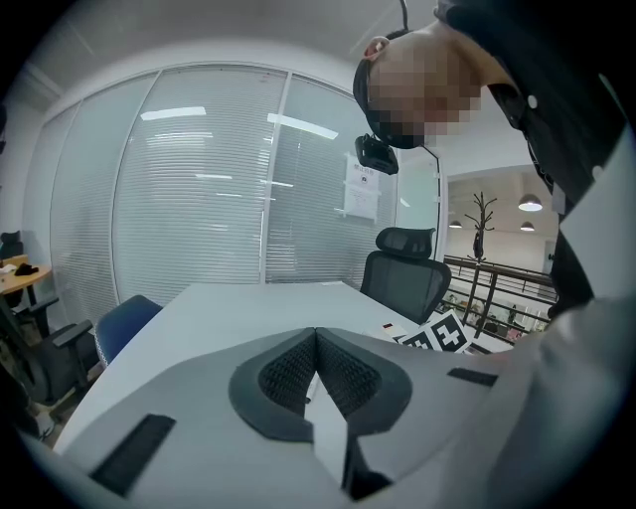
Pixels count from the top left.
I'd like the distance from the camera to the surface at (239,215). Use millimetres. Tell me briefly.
The surface at (239,215) is at a depth of 785 millimetres.
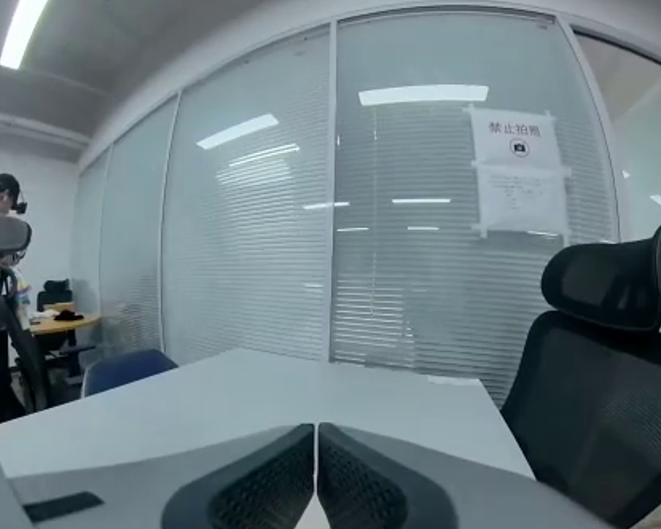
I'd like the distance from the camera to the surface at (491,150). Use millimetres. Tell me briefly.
The surface at (491,150) is at a depth of 723 millimetres.
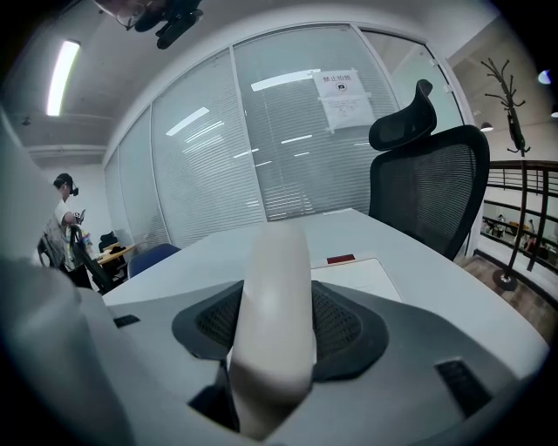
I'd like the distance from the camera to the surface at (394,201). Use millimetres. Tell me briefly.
The surface at (394,201) is at a depth of 391 millimetres.
